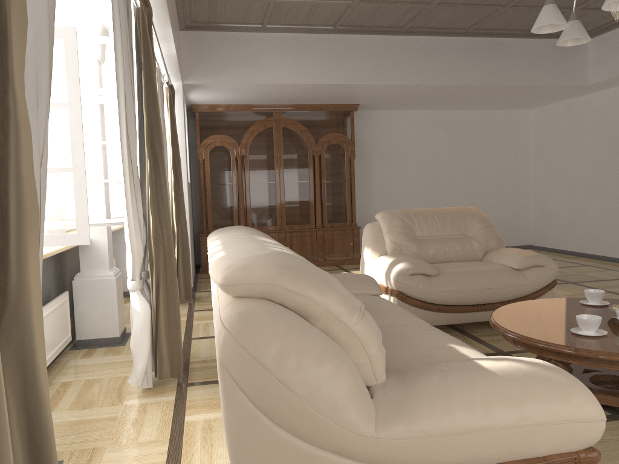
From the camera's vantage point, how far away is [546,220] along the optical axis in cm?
853

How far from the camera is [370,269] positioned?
170 inches

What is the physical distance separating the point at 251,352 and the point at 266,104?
6.44 meters

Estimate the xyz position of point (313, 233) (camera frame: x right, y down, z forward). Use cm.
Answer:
(6, 2, 763)

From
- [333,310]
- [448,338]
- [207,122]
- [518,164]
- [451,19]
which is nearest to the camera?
[333,310]

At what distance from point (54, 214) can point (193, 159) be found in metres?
4.06

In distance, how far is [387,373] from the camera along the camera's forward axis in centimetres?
155

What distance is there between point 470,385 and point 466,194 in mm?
7647

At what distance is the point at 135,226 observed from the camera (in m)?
2.79

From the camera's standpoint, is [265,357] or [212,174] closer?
[265,357]

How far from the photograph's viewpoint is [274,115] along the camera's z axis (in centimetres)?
746

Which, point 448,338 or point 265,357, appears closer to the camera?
point 265,357

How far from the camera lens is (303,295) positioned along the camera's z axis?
1.41m

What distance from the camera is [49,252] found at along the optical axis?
2.88m

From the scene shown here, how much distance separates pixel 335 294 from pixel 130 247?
5.78 feet

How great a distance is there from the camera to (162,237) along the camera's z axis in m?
3.02

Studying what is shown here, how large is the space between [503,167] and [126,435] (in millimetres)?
7784

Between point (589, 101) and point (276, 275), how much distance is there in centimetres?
751

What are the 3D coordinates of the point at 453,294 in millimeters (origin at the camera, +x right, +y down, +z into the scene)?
(1021, 445, 3814)

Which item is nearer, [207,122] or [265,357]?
[265,357]

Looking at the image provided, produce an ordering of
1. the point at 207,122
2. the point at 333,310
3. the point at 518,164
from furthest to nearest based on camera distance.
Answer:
the point at 518,164, the point at 207,122, the point at 333,310

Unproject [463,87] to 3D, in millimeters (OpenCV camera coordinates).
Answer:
(1913, -1793, 6638)

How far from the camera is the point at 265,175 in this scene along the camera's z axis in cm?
749
